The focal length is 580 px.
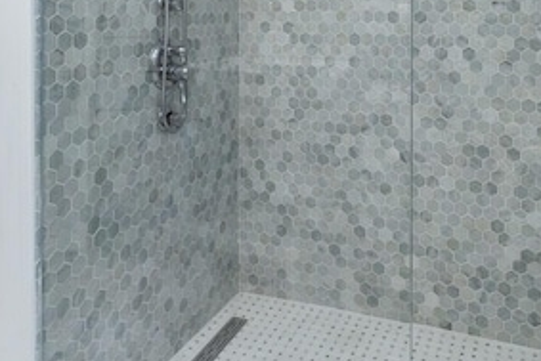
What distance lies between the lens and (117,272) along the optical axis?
1776 millimetres

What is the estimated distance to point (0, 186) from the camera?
1526 millimetres

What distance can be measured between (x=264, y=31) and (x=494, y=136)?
91 centimetres

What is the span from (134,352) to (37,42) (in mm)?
982

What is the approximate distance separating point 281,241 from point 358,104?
2.05 feet

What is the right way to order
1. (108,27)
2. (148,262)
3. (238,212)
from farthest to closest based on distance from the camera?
(238,212)
(148,262)
(108,27)

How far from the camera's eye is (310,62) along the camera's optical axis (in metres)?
2.04

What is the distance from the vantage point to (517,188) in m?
2.04

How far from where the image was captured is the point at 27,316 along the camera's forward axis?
60.7 inches

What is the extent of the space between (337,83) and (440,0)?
484 millimetres

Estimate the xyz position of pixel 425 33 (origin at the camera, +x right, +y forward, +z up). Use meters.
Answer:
(0.57, 2.04, 0.54)

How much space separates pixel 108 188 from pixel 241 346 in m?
0.79

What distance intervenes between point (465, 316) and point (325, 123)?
889 millimetres

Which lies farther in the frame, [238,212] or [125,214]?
[238,212]

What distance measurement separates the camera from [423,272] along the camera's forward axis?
2227mm

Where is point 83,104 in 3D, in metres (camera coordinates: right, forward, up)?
(-0.49, 1.57, 0.21)

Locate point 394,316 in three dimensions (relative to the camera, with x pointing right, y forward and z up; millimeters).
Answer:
(468, 2207, -493)

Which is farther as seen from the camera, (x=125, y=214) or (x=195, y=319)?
(x=195, y=319)

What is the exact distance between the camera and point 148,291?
1910 millimetres

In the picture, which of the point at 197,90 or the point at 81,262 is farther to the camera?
the point at 197,90

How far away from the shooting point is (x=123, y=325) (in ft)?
6.00

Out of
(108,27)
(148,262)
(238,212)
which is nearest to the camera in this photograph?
(108,27)

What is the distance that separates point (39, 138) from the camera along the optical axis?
1.47 meters
